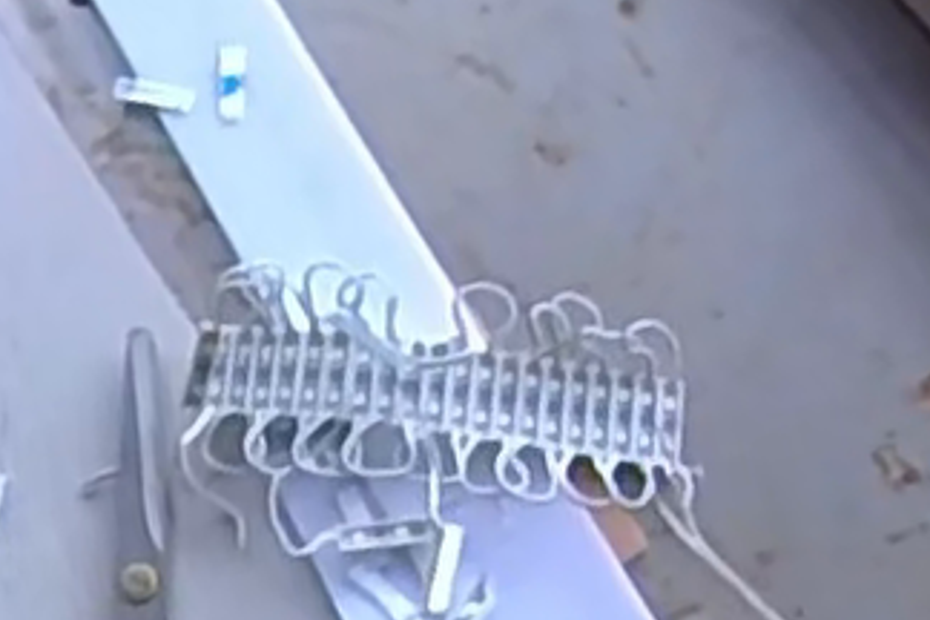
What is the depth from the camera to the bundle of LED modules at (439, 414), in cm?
52.8
